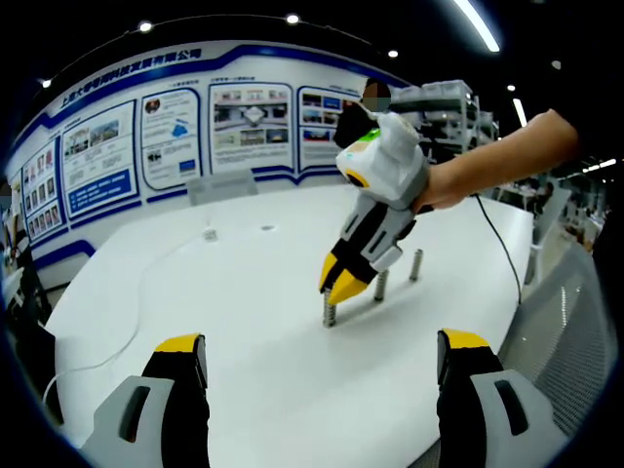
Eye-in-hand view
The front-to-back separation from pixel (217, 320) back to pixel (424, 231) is 300 mm.
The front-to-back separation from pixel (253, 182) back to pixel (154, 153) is 248 mm.
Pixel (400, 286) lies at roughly 324 mm from the camera.
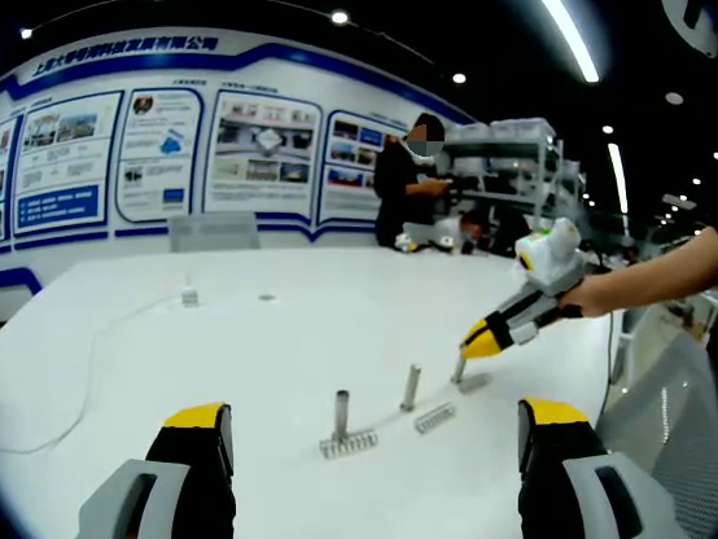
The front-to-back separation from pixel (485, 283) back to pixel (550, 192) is 1327 mm.
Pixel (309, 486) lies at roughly 168 mm from the camera.
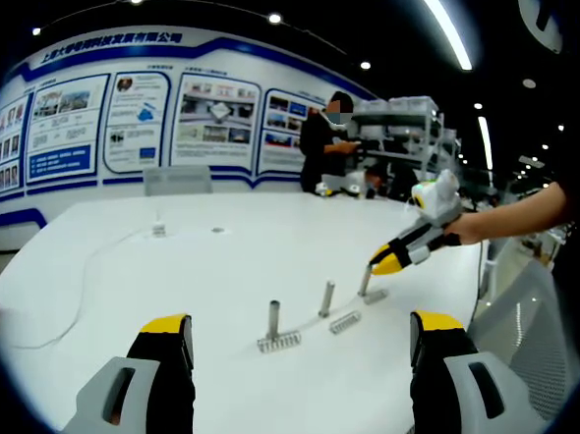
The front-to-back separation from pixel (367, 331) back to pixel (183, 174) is 802 mm.
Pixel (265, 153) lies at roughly 2408 mm from the camera.
